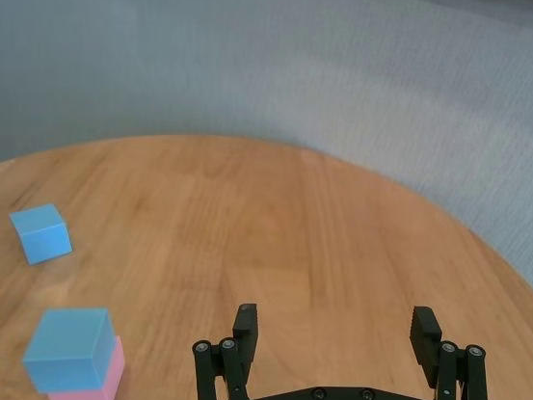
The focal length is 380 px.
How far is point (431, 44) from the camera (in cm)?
41.5
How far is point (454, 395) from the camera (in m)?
0.119
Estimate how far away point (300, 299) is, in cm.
31.3
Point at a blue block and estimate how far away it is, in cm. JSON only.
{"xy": [67, 357], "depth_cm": 17.9}
